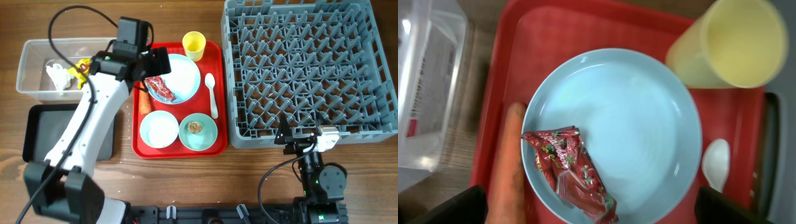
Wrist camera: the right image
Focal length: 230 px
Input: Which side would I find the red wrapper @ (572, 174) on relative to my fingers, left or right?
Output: left
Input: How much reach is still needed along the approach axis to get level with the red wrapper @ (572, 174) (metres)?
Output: about 0.105 m
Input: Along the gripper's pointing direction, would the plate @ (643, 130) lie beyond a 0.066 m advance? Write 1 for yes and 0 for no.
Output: 1
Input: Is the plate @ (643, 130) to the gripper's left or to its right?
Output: right
